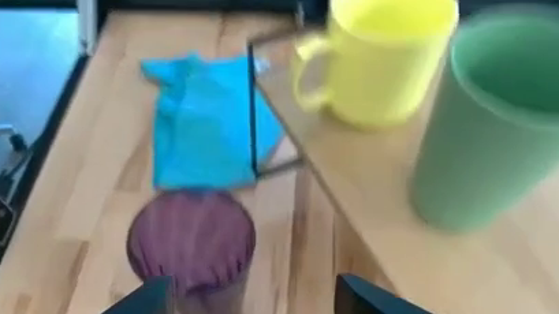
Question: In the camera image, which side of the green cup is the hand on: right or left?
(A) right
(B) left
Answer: (B) left

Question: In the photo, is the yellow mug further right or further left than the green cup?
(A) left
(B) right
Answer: (A) left

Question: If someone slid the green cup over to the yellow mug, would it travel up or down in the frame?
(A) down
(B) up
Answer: (B) up

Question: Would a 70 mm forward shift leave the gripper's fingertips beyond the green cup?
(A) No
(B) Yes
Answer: (A) No

